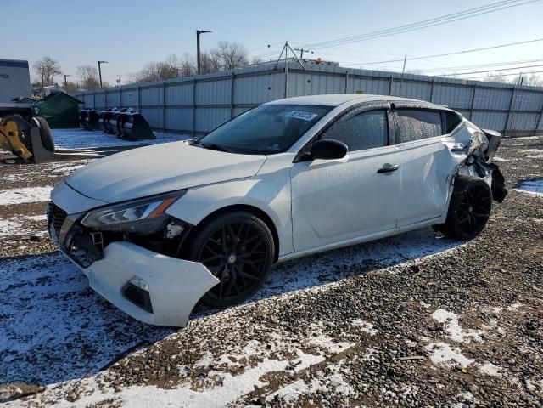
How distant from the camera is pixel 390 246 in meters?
4.53

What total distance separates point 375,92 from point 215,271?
1660 centimetres

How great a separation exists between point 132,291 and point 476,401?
215 cm

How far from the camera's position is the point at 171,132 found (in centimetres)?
2262

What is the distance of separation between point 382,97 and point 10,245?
4302mm

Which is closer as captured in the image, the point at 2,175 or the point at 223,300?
the point at 223,300

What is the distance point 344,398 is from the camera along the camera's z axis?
217cm

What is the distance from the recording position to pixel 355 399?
216 cm

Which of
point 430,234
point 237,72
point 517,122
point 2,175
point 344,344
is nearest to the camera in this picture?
point 344,344

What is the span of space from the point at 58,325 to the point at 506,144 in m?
20.8

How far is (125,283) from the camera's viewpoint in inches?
102

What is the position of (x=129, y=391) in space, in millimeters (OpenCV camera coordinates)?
(-786, 1035, 2174)

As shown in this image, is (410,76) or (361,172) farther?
(410,76)

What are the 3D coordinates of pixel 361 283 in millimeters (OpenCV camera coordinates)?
(819, 719, 3562)

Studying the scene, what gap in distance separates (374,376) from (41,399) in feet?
6.09

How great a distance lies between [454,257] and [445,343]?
5.85 feet

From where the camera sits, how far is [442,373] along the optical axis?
239cm

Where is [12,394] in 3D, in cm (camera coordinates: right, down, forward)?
(-140, 103, 212)

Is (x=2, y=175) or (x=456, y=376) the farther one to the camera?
(x=2, y=175)

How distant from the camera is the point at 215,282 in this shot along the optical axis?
2.76 metres

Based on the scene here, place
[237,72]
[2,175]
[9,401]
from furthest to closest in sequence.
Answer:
1. [237,72]
2. [2,175]
3. [9,401]

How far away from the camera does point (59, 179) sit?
799cm

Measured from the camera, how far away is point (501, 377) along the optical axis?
237 centimetres
